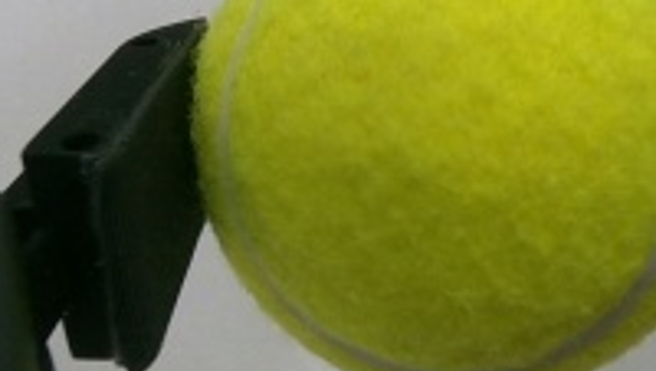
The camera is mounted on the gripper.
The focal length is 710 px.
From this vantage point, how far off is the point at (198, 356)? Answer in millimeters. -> 201 millimeters
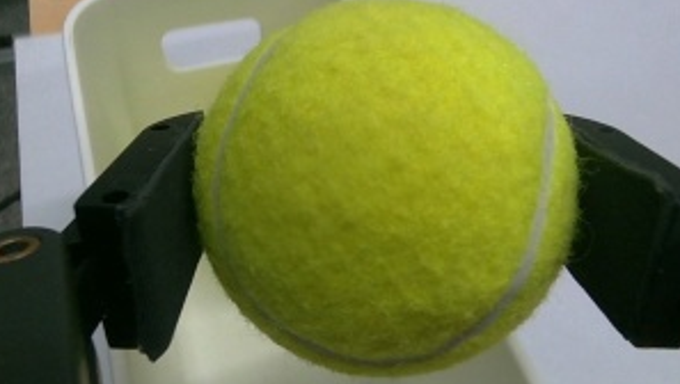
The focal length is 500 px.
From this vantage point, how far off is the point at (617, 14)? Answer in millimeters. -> 348 millimeters
